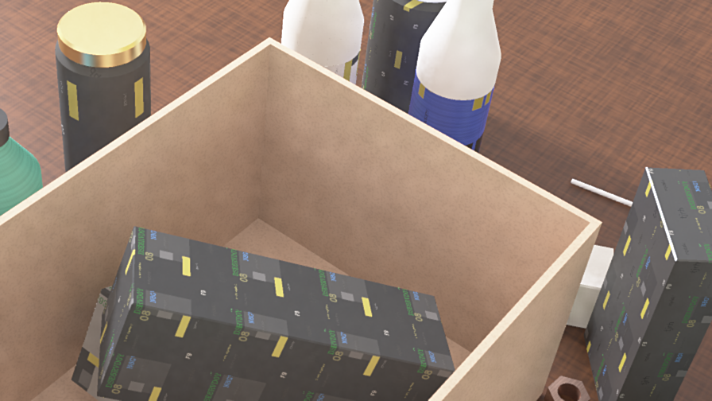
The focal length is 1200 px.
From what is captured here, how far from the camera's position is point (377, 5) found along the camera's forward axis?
0.963 metres

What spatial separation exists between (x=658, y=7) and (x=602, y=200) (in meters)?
0.307

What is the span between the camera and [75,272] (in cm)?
75.5

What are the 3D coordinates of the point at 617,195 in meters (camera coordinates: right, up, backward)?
(0.216, 0.004, -0.997)

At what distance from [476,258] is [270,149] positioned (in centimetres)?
17.8

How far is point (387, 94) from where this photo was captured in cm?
99.9

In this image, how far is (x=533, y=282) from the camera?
0.778 meters

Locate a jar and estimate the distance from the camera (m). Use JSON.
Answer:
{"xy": [101, 77], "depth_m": 0.847}

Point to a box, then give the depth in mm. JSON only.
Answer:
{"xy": [261, 330], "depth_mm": 653}

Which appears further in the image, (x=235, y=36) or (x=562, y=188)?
(x=235, y=36)

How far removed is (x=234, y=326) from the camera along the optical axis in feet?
2.127

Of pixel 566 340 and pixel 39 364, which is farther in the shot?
pixel 566 340

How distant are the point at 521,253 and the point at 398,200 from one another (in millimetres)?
96

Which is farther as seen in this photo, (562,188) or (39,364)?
(562,188)

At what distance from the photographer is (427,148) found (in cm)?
77.4

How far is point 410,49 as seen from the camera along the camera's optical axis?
96.1 centimetres

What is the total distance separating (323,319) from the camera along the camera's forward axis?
26.85 inches

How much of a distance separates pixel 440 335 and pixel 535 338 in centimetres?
6.1

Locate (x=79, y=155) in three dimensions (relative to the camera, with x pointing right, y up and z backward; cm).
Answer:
(-20.7, 3.4, -90.3)
